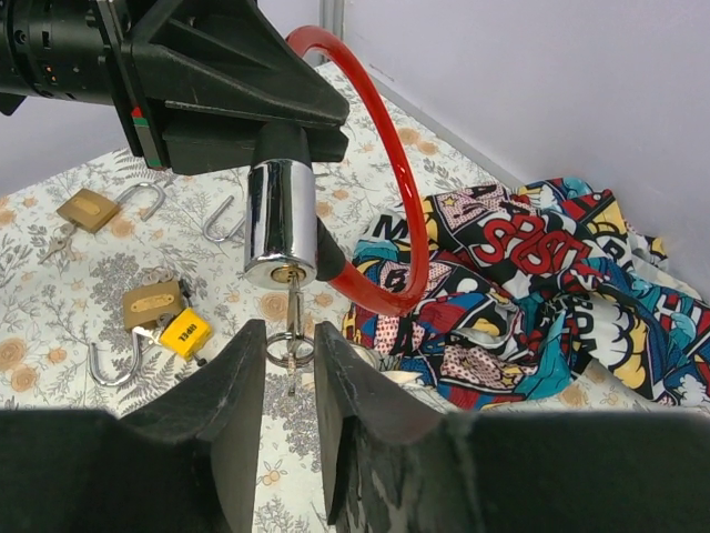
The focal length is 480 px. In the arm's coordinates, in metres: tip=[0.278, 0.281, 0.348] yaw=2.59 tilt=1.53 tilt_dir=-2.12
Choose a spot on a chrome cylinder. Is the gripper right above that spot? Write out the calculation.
Chrome cylinder: pixel (282, 188)
Where the gripper would land: (303, 530)
Error right in the image ≈ -0.002 m
Error up in the image ≈ 0.046 m
Image right, in the arm's axes = (cos(yaw), sin(yaw)) = (cos(2.59), sin(2.59)) = (-0.852, 0.524)
Image up, in the arm's axes = (-sin(yaw), cos(yaw)) = (-0.524, -0.852)
Move = error right × image right + error up × image up = -0.002 × (-0.852, 0.524) + 0.046 × (-0.524, -0.852) = (-0.022, -0.040) m
Target = tip + move = (0.278, 0.281) + (-0.022, -0.040) = (0.256, 0.241) m
Length of the move = √((-0.022)² + (-0.040)²) = 0.046 m
Lined up (within 0.02 m)? 0.046 ≥ 0.02, so no
